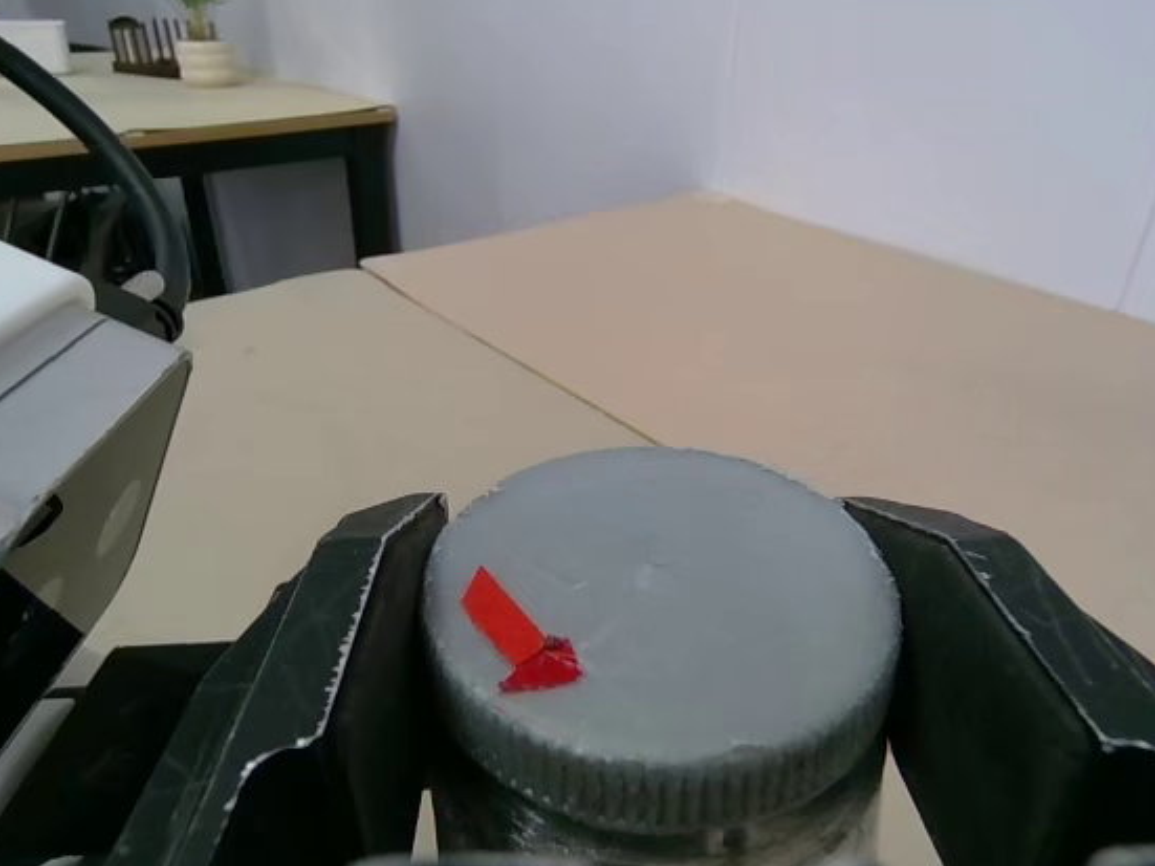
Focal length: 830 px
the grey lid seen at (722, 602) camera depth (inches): 3.0
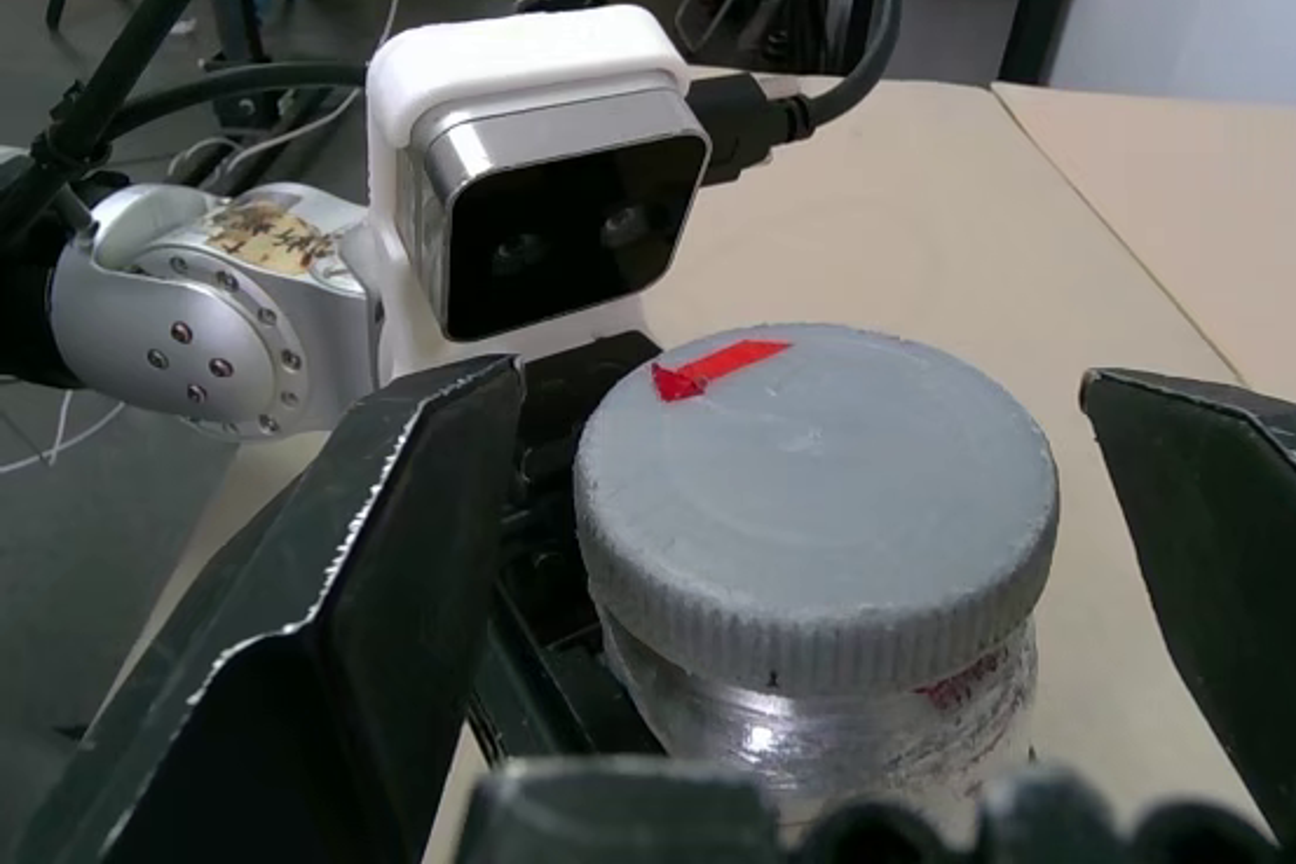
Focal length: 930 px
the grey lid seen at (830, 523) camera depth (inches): 3.1
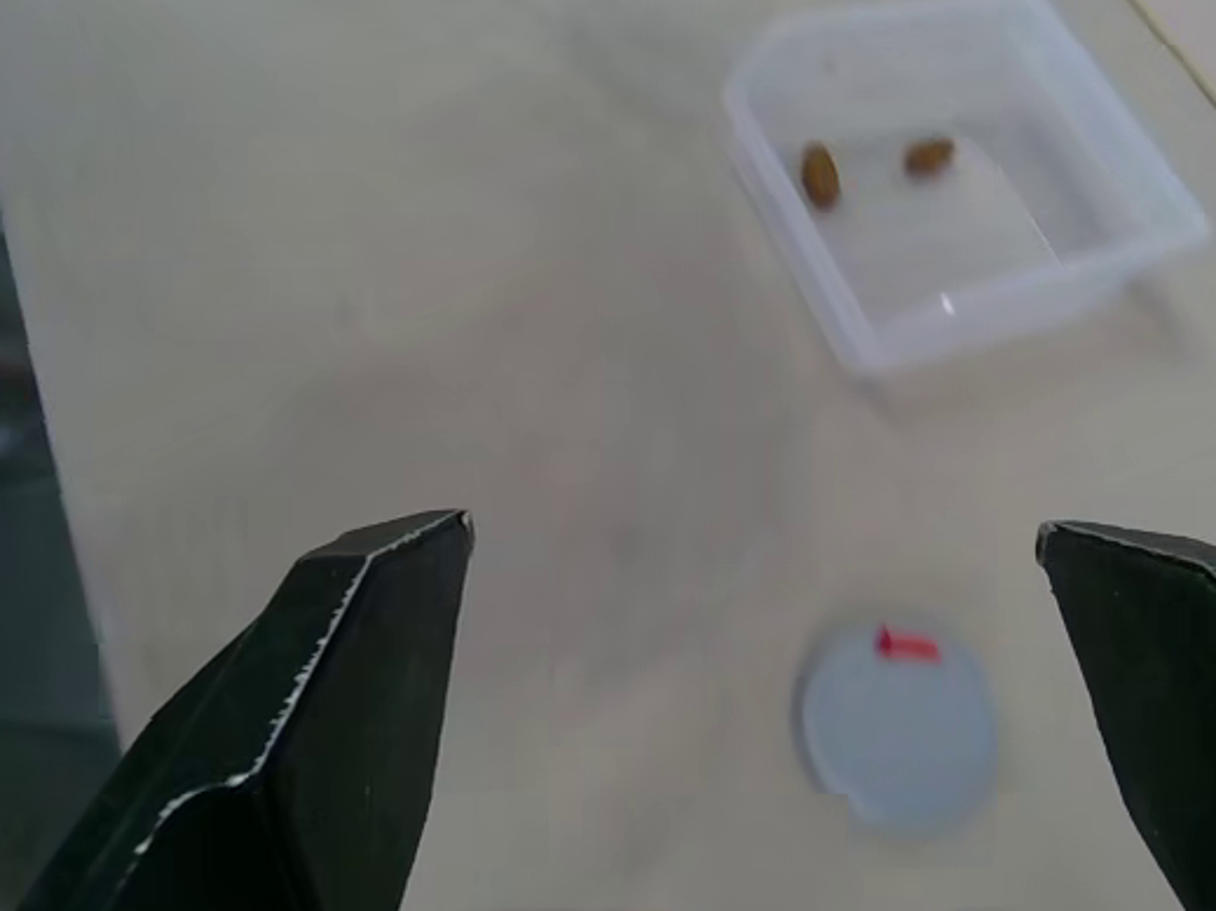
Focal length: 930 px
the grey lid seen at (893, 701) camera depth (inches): 8.6
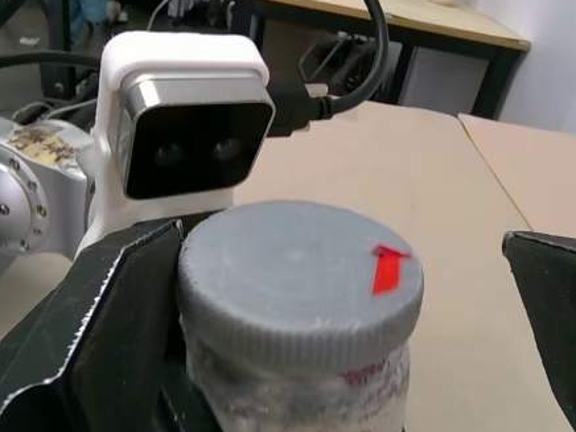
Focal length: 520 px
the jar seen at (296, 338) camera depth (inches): 3.1
